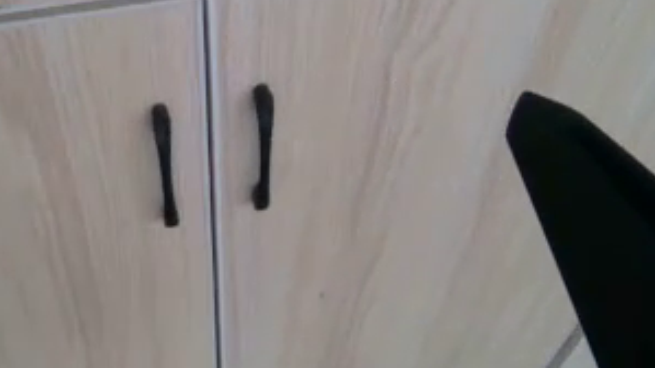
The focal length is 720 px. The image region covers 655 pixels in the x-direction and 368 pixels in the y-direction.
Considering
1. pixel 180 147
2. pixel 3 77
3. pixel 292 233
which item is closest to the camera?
pixel 3 77

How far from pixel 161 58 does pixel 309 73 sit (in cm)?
11.3

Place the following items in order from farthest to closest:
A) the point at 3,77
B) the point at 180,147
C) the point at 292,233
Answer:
the point at 292,233
the point at 180,147
the point at 3,77

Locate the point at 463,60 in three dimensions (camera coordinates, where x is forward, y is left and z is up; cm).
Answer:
(56.6, -9.8, 9.4)

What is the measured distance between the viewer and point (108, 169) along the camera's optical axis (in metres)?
0.511

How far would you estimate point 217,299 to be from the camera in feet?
2.422

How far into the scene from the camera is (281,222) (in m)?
0.656

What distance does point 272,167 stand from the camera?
57.7cm

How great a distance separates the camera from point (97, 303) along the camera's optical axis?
0.668 metres

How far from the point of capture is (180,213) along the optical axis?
58.7cm

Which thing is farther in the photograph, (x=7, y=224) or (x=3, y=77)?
(x=7, y=224)

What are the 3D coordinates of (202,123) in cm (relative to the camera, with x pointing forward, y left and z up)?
(50.6, 8.9, 4.3)

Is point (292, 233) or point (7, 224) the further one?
point (292, 233)

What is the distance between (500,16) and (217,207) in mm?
260

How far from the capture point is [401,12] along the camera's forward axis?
496mm

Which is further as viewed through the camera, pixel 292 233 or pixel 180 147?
pixel 292 233

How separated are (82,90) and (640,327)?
1.300 feet

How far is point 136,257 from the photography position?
0.622 meters

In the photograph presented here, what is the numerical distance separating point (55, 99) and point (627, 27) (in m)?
0.430

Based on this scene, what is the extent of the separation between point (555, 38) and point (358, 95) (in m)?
0.159

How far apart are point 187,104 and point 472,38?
215 mm

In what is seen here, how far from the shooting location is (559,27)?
0.577 meters

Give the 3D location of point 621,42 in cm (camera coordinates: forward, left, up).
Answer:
(60.7, -22.2, 11.1)
